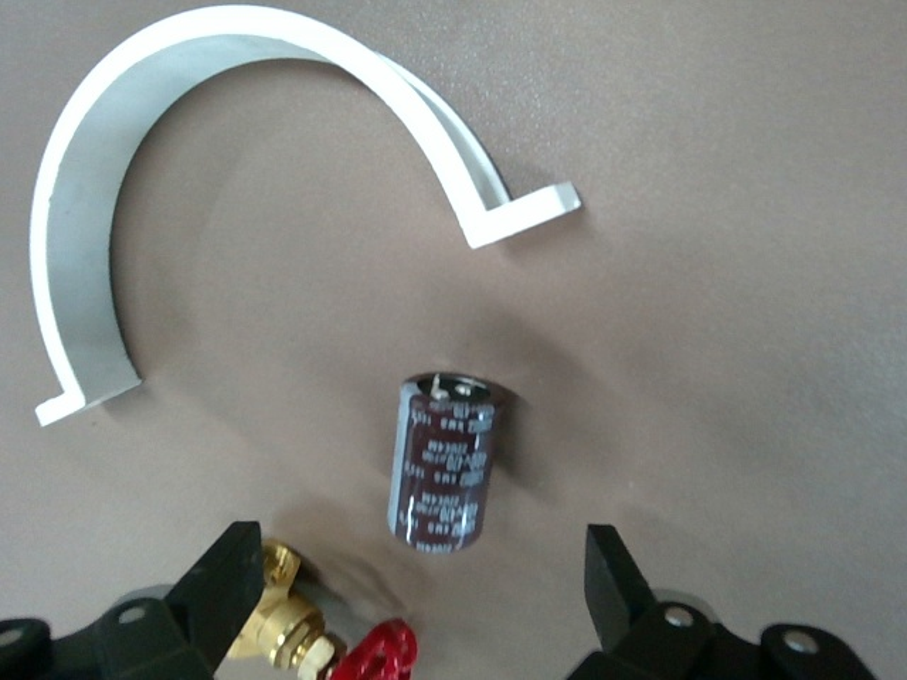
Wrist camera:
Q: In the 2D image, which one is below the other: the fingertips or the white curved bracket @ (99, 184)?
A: The fingertips.
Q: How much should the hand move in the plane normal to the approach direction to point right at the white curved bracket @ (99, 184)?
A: Left: 11.0 cm, up: 11.4 cm.
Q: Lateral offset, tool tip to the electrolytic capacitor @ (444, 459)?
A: Right: 0.7 cm.
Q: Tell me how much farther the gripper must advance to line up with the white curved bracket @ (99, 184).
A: About 2.9 cm.
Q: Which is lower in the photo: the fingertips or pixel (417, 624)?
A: Pixel (417, 624).
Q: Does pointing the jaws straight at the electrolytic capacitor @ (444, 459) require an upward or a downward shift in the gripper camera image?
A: Up.
